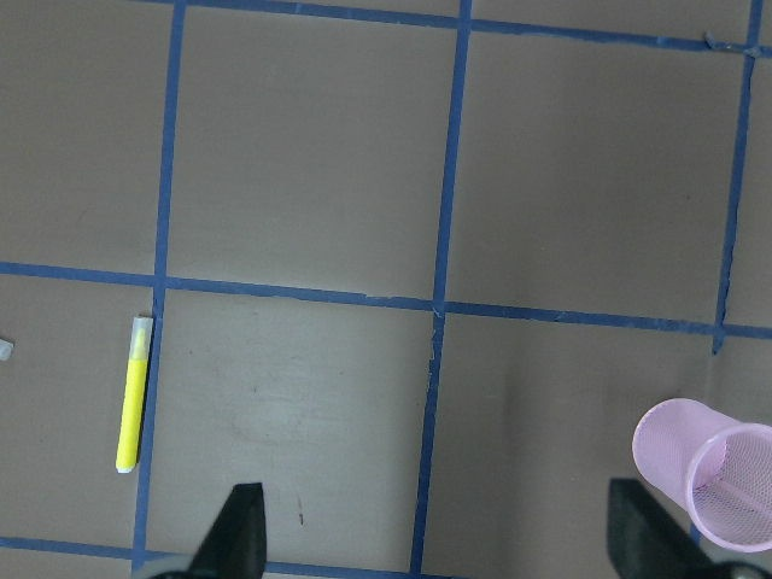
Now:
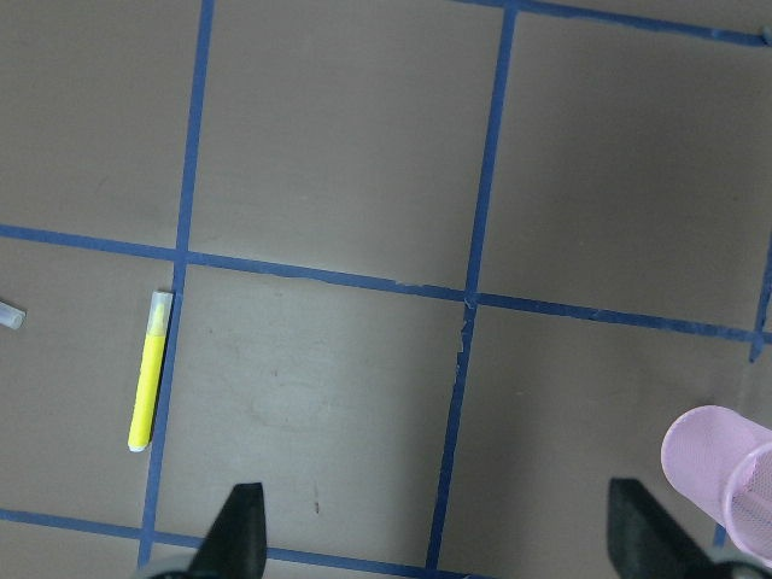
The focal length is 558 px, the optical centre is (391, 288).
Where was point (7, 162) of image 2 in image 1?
out of view
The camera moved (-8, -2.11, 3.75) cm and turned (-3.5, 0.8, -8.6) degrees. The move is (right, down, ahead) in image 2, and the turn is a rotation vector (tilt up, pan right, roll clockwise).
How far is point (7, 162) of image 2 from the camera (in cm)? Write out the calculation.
Match in image 1: out of view, so can't triangulate
Estimated depth: about 42.7 cm
